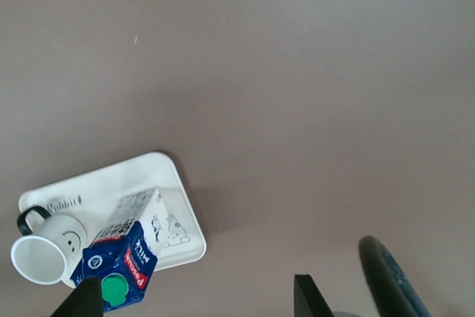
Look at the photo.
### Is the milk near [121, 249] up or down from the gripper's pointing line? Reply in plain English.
Move down.

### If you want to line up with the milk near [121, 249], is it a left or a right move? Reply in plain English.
The milk near [121, 249] lies to the gripper's left.

